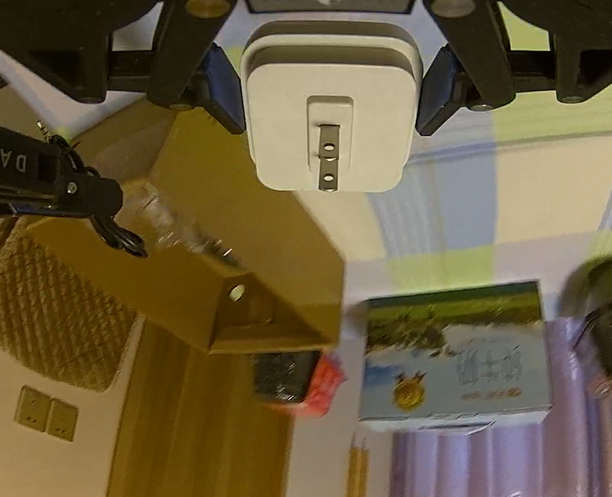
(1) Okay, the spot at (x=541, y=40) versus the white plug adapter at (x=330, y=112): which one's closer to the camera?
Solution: the white plug adapter at (x=330, y=112)
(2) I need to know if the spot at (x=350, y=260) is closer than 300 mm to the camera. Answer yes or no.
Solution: no
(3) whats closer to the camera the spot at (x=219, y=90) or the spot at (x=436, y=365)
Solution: the spot at (x=219, y=90)
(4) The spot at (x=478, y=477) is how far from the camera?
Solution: 1219 mm
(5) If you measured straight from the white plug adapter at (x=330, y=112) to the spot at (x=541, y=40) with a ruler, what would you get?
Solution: 256 mm
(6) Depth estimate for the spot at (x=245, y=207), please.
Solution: 376 mm
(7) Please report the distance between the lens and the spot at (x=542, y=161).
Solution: 379 mm
